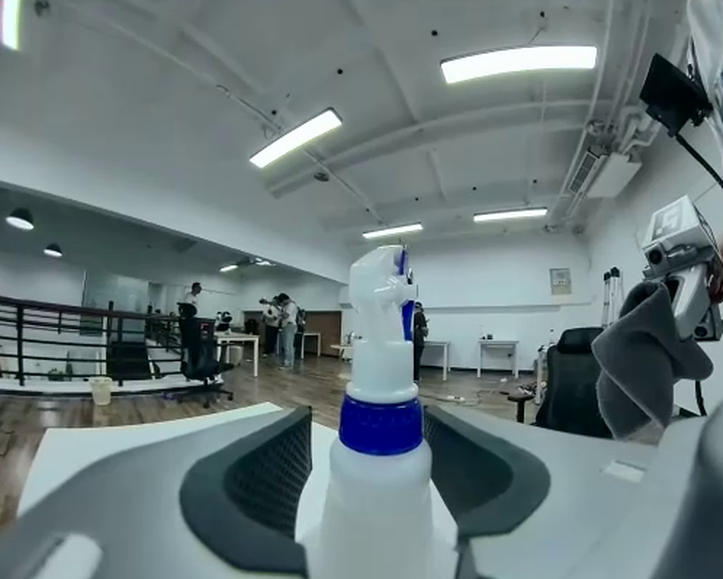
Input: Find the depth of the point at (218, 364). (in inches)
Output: It's about 86.5 in away.
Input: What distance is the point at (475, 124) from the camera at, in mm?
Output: It's about 2114 mm away.
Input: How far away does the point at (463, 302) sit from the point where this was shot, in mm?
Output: It's about 4345 mm away.
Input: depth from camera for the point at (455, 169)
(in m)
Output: Around 3.013 m.
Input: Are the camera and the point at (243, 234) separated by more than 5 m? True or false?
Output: False
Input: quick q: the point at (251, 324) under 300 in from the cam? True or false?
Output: True
